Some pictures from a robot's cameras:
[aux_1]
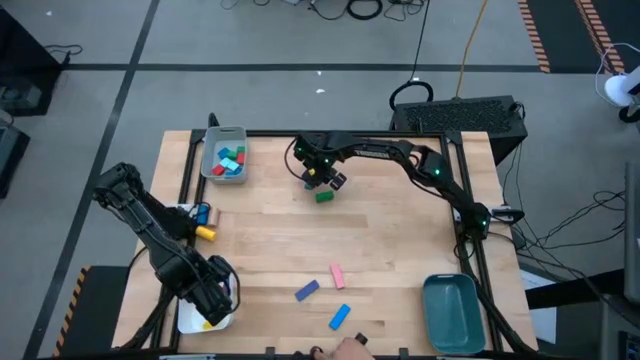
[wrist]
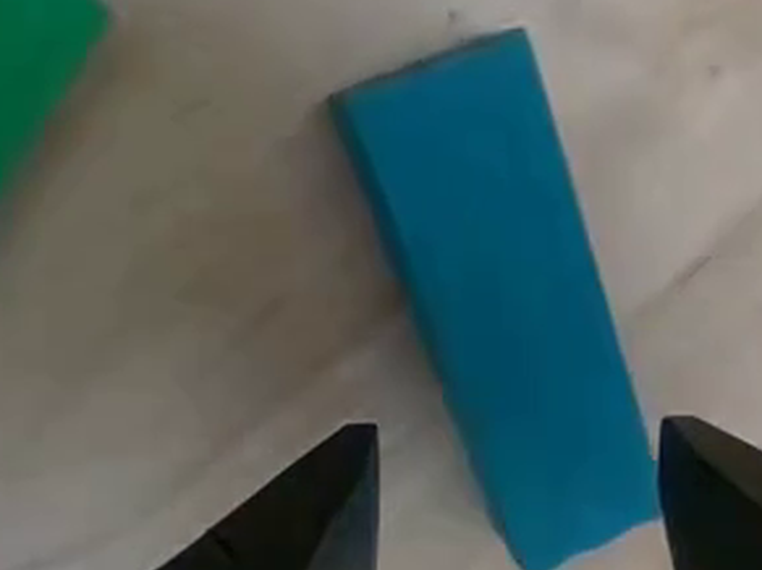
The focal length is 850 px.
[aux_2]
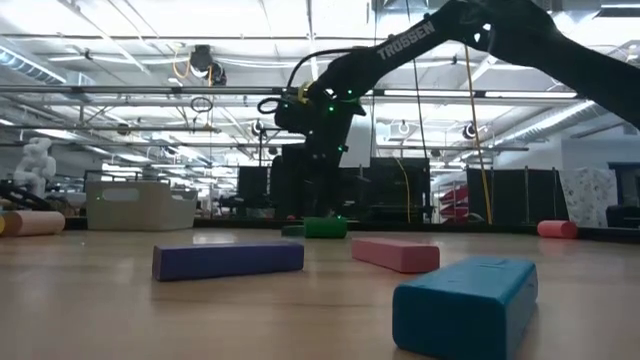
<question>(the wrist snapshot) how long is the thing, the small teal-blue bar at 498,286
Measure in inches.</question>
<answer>2.8 inches</answer>
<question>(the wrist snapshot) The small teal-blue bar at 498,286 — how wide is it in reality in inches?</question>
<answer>1.0 inches</answer>
